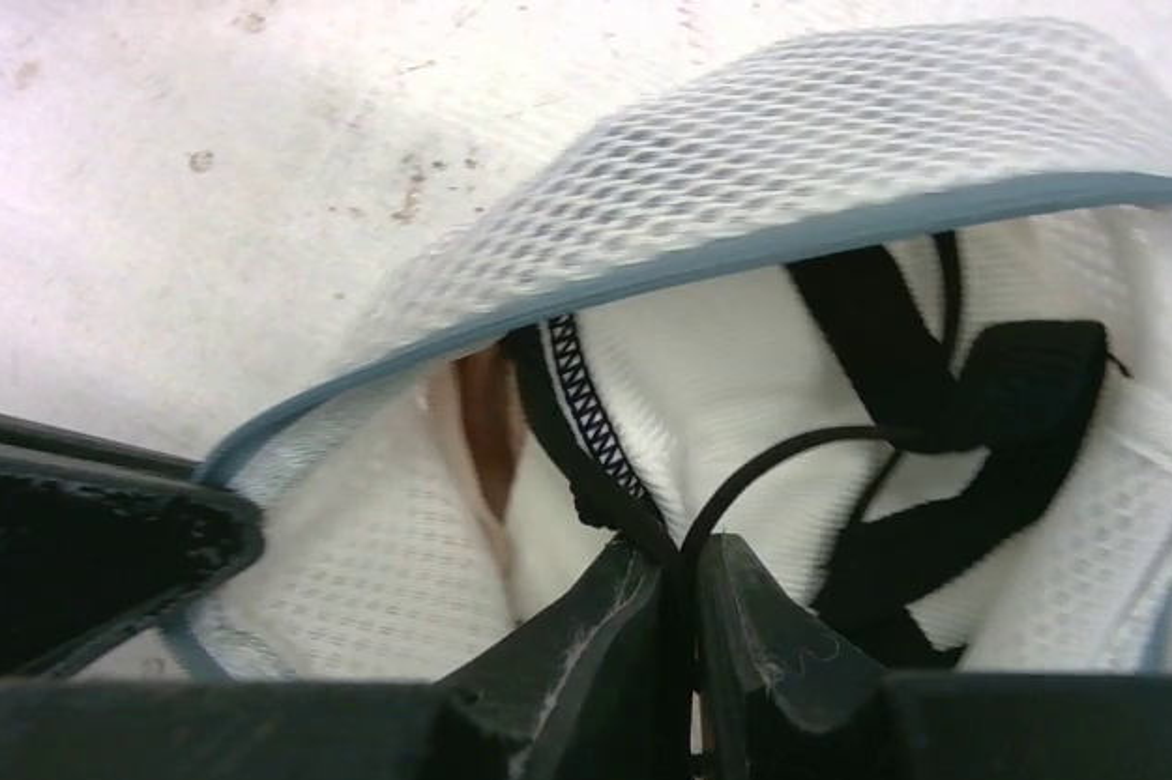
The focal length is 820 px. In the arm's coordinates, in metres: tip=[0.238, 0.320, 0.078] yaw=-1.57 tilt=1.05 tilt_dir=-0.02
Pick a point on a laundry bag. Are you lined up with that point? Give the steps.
Laundry bag: pixel (918, 234)
Where the gripper would land if lowered vertically: (678, 547)
Error right in the image: about 0.032 m
Error up in the image: about 0.040 m
Image right, in the arm's axes = (cos(yaw), sin(yaw)) = (cos(-1.57), sin(-1.57)) = (0.001, -1.000)
Image up, in the arm's axes = (-sin(yaw), cos(yaw)) = (1.000, 0.001)
Move = error right * image right + error up * image up = 0.032 * (0.001, -1.000) + 0.040 * (1.000, 0.001) = (0.040, -0.032) m
Target = tip + move = (0.238, 0.320) + (0.040, -0.032) = (0.278, 0.288) m
Length of the move = sqrt(0.040^2 + (-0.032)^2) = 0.051 m
Lined up (within 0.02 m)? 0.051 >= 0.02, so no
